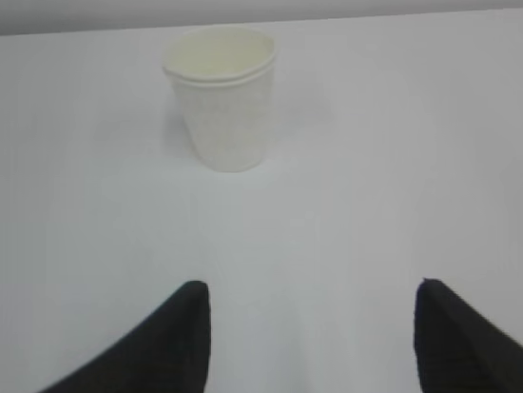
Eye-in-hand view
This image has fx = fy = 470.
Question: Do we move right or left to line up with the paper cup at (221, 97)?
(A) right
(B) left
Answer: B

Question: Robot, how far forward along the gripper's pointing direction is the paper cup at (221, 97) from your fingertips?
(A) 822 mm
(B) 397 mm
(C) 192 mm
(D) 1703 mm
Answer: C

